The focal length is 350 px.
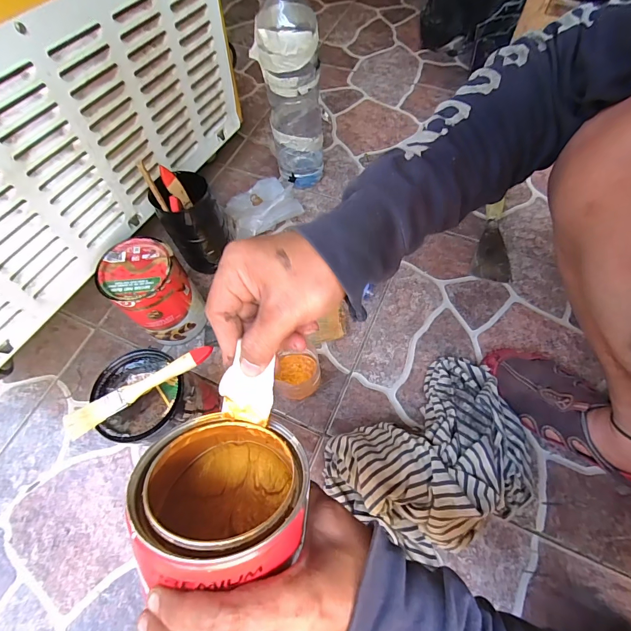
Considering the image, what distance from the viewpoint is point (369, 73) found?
87.0cm

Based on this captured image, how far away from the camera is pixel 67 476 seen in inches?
18.90

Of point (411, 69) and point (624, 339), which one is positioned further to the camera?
point (411, 69)

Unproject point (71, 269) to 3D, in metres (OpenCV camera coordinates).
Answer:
(-0.325, -0.061, 0.468)

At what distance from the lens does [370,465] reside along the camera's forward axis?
387 millimetres

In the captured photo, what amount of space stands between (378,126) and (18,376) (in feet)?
2.674

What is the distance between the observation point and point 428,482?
0.364 meters

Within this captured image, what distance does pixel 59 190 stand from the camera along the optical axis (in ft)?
1.356

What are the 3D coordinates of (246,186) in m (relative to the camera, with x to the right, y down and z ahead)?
(-0.138, -0.259, 0.704)

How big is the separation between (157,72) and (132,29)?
0.170ft

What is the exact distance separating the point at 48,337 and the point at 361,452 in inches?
20.99

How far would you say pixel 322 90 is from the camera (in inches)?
32.48

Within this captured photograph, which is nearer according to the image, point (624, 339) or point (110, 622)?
point (624, 339)

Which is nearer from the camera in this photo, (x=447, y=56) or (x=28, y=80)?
(x=28, y=80)

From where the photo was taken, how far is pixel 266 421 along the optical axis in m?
0.257

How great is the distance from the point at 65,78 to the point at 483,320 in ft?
2.004

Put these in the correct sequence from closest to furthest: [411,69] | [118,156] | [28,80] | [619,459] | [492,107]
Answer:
[492,107], [28,80], [619,459], [118,156], [411,69]

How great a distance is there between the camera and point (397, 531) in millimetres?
405

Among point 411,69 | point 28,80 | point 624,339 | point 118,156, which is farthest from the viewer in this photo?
point 411,69

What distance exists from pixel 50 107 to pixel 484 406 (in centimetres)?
58.2

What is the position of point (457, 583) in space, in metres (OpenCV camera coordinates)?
(0.084, 0.160, 0.209)

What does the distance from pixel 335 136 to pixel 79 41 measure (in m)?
0.486

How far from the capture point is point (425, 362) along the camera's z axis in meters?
0.516
